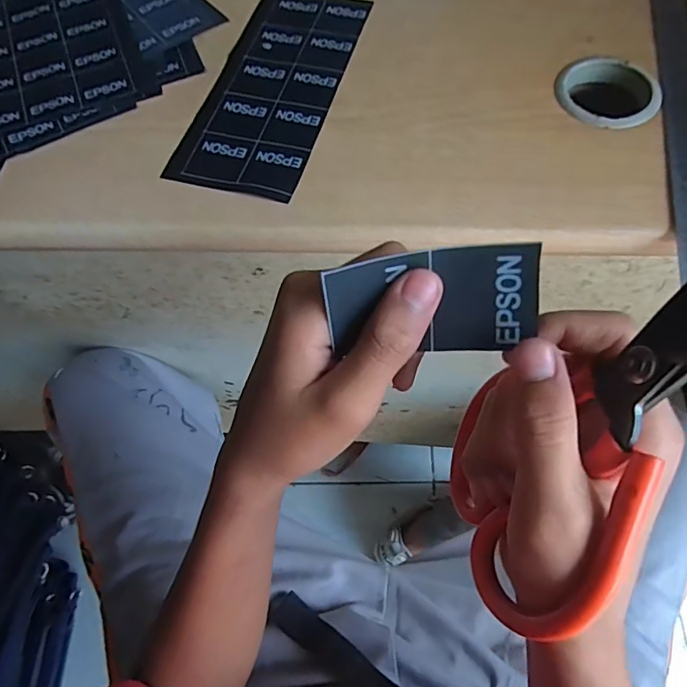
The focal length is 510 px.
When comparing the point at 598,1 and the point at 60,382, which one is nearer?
the point at 598,1

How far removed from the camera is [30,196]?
0.338 m

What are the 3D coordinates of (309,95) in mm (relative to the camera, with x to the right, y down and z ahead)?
(-24, -178, 371)

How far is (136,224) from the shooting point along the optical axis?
0.335 metres

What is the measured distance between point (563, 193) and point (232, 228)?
0.212 meters

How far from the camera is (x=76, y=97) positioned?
38.2 centimetres

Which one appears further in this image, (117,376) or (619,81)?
(117,376)

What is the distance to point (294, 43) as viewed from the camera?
398mm

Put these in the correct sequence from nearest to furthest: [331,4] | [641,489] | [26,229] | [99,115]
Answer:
[641,489], [26,229], [99,115], [331,4]

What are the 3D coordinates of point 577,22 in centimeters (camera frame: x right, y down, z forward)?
(17.6, -24.1, 39.1)

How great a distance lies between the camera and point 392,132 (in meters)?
0.348

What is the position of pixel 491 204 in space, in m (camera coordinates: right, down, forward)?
(0.093, -0.087, 0.325)

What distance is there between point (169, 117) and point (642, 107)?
0.327 m

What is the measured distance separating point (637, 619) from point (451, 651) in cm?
16.1

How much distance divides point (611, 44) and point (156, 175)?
1.114 feet

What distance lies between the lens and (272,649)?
0.400m

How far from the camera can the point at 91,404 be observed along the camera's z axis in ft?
1.625

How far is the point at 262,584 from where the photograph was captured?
0.308m

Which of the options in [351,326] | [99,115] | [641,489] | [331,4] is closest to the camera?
[641,489]

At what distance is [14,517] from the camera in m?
0.826

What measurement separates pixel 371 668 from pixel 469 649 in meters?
0.083

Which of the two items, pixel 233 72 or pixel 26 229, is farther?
pixel 233 72

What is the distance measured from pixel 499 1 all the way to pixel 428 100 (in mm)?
122
